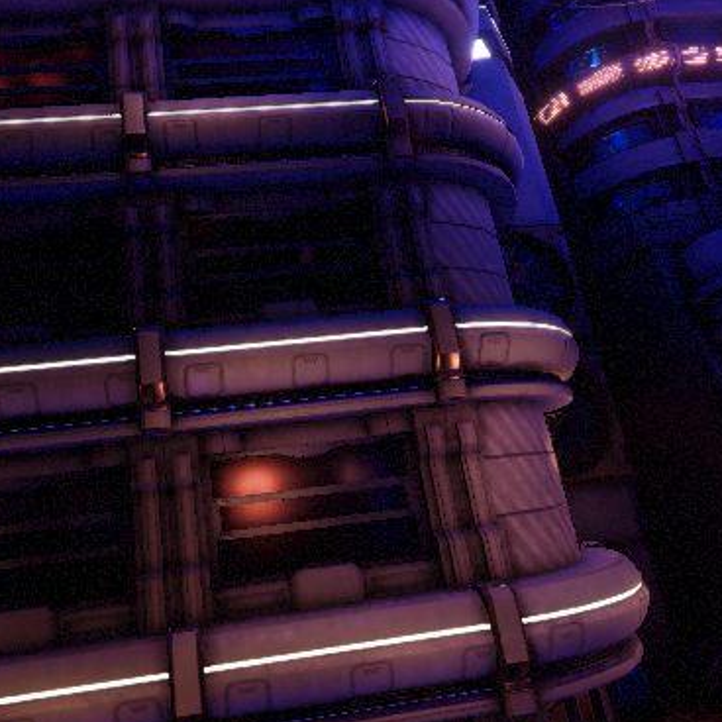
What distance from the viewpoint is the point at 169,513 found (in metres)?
10.3

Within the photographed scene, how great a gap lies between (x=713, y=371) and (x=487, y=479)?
12051 mm

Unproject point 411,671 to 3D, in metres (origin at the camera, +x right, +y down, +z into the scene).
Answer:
(0.63, 4.50, 9.83)

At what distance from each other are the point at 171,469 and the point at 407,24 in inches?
444

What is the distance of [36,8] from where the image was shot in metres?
11.9

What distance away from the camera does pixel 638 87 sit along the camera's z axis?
30.5 m

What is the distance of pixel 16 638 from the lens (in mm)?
9333

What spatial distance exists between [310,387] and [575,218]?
81.7 ft

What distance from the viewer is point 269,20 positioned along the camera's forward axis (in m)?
13.5

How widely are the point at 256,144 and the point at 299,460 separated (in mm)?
5999

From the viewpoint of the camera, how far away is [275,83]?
43.5 feet

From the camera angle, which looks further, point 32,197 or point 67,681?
point 32,197

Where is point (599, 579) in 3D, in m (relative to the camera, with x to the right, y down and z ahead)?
(3.78, 3.52, 11.44)

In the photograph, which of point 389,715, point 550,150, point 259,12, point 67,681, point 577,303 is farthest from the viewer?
point 550,150

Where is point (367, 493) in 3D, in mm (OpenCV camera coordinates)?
(35, 2306, 11557)

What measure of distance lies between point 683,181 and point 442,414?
2314cm

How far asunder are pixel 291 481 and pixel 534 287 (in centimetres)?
1320

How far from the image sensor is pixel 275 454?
11.3 metres

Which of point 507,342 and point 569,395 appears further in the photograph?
point 569,395

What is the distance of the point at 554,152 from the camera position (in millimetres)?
32671

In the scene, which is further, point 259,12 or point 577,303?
point 577,303

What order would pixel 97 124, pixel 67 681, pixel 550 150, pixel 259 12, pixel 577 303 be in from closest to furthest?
pixel 67 681
pixel 97 124
pixel 259 12
pixel 577 303
pixel 550 150

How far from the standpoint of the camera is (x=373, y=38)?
534 inches
